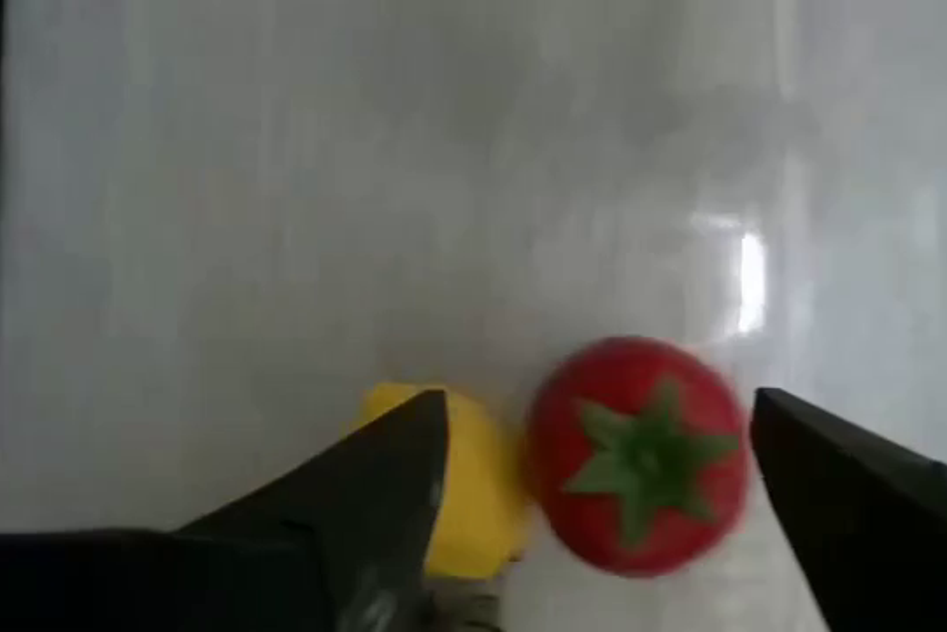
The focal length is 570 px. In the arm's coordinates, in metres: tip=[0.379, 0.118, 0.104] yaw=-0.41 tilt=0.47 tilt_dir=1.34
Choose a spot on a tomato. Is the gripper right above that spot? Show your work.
Tomato: at (639, 459)
Spot straight below the gripper: (601, 408)
Error right in the image ~ 0.009 m
Error up in the image ~ -0.011 m
Image right, in the arm's axes = (cos(yaw), sin(yaw)) = (cos(-0.41), sin(-0.41)) = (0.917, -0.399)
Image up, in the arm's axes = (-sin(yaw), cos(yaw)) = (0.399, 0.917)
Move = error right * image right + error up * image up = 0.009 * (0.917, -0.399) + (-0.011) * (0.399, 0.917) = (0.004, -0.014) m
Target = tip + move = (0.379, 0.118) + (0.004, -0.014) = (0.383, 0.104) m
Length of the move = sqrt(0.004**2 + (-0.014)**2) = 0.015 m
Lined up (within 0.02 m)? 0.015 < 0.02, so yes
